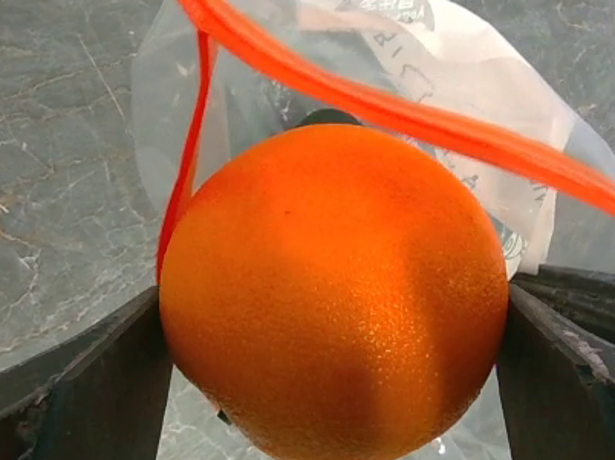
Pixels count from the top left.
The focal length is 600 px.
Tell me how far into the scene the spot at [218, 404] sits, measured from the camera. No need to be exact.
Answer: I'd say 12 centimetres.
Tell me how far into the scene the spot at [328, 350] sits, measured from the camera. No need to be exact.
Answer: I'd say 11 centimetres.
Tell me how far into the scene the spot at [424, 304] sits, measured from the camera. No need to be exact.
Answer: I'd say 11 centimetres.
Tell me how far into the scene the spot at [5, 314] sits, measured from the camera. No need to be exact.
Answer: I'd say 27 centimetres.
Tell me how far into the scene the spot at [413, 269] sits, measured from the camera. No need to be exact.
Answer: I'd say 11 centimetres.
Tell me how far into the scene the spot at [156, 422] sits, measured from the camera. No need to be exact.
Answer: I'd say 13 centimetres.
